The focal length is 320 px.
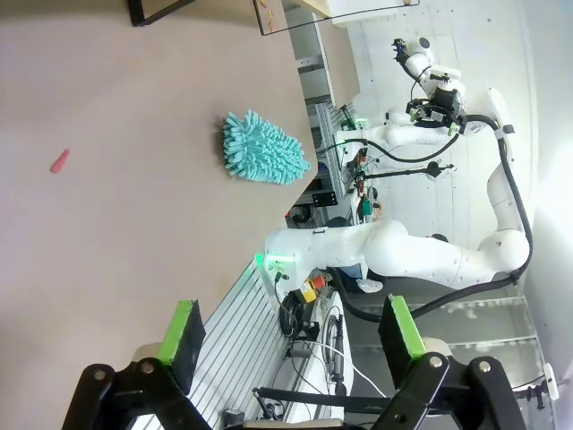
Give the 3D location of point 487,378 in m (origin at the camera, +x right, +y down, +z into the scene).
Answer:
(0.066, 0.052, 0.083)

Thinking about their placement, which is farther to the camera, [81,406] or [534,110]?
[534,110]

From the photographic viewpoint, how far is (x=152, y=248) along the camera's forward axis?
36.1 centimetres

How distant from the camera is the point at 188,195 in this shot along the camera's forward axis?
427 millimetres

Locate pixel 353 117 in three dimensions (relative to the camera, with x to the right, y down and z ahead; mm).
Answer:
(501, -764, 2324)

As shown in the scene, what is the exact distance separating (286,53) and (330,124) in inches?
39.81

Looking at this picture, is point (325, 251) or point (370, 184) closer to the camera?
point (325, 251)

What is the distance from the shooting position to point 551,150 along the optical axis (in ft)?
7.565

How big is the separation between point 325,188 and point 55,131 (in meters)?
1.919

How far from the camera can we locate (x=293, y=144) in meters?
0.681

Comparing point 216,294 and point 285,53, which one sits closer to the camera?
point 216,294

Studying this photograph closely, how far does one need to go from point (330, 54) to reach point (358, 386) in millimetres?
2395

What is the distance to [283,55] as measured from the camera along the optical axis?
0.777m

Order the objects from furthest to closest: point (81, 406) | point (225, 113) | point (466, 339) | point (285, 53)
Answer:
point (466, 339) → point (285, 53) → point (225, 113) → point (81, 406)

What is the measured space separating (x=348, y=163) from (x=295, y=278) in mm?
1263

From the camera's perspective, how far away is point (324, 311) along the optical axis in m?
1.148

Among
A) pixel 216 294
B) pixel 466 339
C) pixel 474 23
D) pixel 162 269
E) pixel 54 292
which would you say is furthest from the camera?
pixel 466 339

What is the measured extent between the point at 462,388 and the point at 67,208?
1.053 ft

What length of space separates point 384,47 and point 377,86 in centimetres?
39.8

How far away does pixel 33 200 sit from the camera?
22.2 centimetres

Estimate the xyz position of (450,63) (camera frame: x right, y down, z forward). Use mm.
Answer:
(1586, -1510, 2602)

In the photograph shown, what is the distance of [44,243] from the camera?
231mm

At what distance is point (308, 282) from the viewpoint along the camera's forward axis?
1.054m
